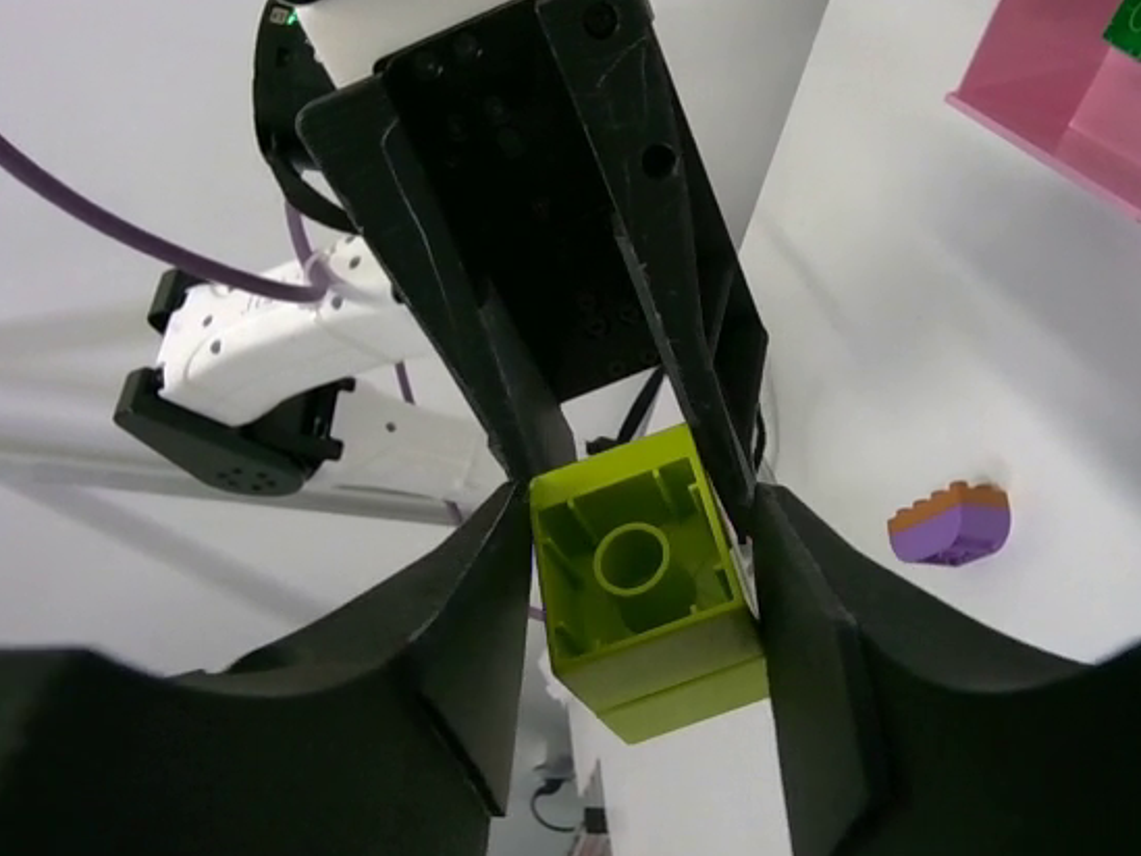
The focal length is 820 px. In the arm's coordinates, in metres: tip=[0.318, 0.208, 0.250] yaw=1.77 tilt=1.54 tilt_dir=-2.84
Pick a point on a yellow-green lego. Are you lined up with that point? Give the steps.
Yellow-green lego: pixel (649, 620)
Where the gripper would land, going straight down: (646, 498)
Offset right in the picture ≈ 0.004 m
Offset up in the picture ≈ -0.024 m
Picture right, in the arm's axes = (cos(yaw), sin(yaw)) = (cos(1.77), sin(1.77)) = (-0.198, 0.980)
Picture up, in the arm's axes = (-sin(yaw), cos(yaw)) = (-0.980, -0.198)
Move = offset right · picture right + offset up · picture up = 0.004 · (-0.198, 0.980) + (-0.024) · (-0.980, -0.198) = (0.023, 0.009) m
Goal = tip + move = (0.318, 0.208) + (0.023, 0.009) = (0.341, 0.217) m
Length of the move = √(0.023² + 0.009²) = 0.025 m
Lined up (within 0.02 m)? 0.025 ≥ 0.02, so no
